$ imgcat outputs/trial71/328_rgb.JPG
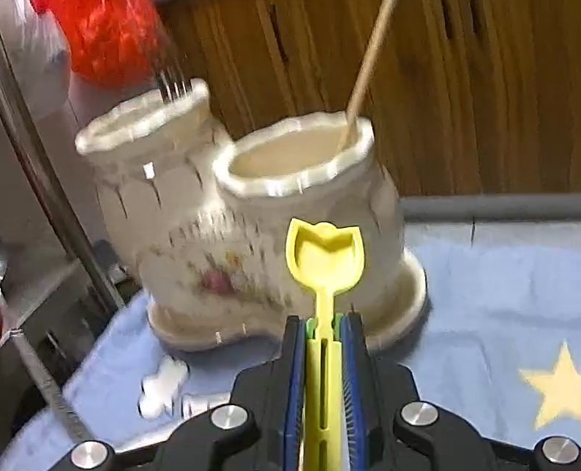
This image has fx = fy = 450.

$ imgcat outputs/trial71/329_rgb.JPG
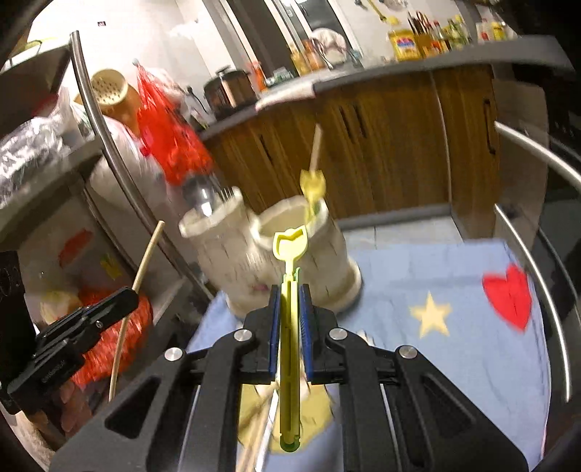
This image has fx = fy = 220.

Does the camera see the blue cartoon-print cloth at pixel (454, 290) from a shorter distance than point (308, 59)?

yes

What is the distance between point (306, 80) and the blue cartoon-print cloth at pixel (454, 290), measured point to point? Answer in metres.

~1.481 metres

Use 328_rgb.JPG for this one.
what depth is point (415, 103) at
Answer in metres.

~0.996 metres

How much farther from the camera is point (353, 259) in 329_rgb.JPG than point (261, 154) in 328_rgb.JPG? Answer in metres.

0.059 metres

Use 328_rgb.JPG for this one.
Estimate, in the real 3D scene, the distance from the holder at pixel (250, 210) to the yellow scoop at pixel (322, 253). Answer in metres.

~0.067 metres

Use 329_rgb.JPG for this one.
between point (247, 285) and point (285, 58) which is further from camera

point (285, 58)

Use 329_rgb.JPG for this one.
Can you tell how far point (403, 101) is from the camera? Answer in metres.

~0.701 metres

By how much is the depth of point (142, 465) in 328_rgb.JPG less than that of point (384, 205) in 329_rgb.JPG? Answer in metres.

0.967 metres

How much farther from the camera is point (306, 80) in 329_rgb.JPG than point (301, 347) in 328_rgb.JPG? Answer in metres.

1.090 metres

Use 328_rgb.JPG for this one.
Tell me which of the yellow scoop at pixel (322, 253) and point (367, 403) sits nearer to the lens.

point (367, 403)

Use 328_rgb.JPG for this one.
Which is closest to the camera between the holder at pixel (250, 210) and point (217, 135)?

the holder at pixel (250, 210)

